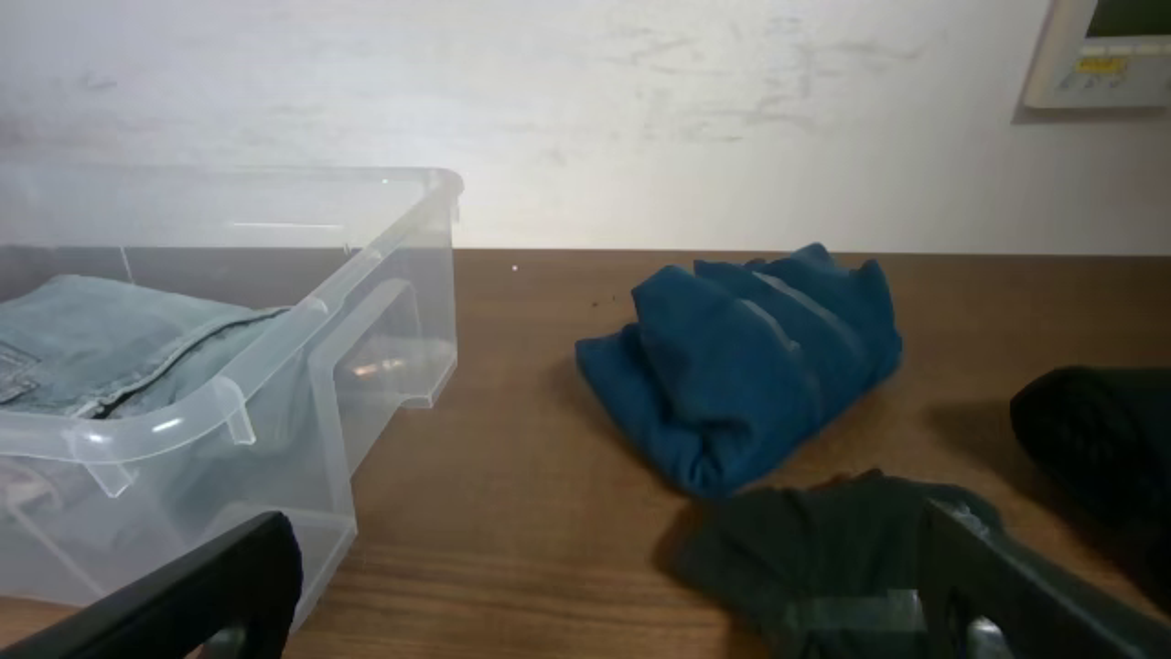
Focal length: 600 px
From the viewpoint of this photo, the black garment near column 791, row 550 is 0.254 meters away.
The breadth of the blue garment near column 762, row 339 is about 0.112 meters.
